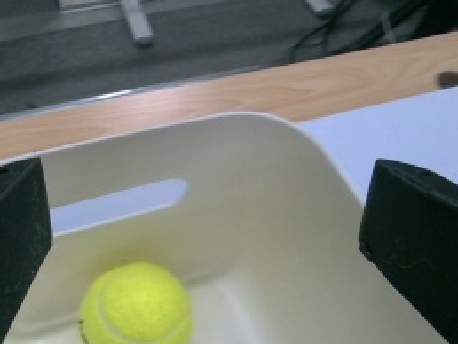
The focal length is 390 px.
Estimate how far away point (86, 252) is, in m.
0.220
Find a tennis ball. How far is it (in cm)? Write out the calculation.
Pixel: (135, 311)
Edges: (82, 333), (190, 312)
Size in the image = sqrt((190 - 82)**2 + (333 - 312)**2) = 110 px
Physical size ~ 6.3 cm
Distance from the camera = focal length * physical size / size in the image = 390 * 6.3 / 110 = 22.3 cm
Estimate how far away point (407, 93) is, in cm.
43.6
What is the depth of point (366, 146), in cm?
36.0
